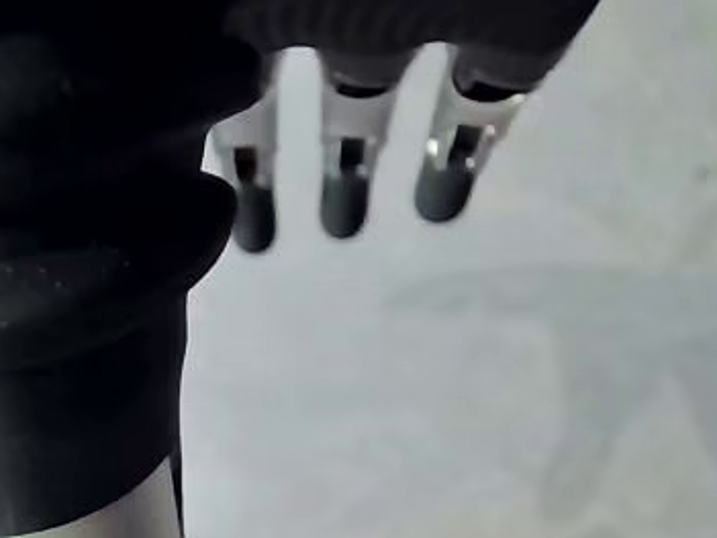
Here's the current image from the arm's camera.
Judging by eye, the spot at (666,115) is 34.3 centimeters from the camera.
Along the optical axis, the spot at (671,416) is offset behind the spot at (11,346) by 25.0 centimeters.
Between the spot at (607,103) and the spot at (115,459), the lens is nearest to the spot at (115,459).
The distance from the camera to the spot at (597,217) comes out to 31.3 centimeters.
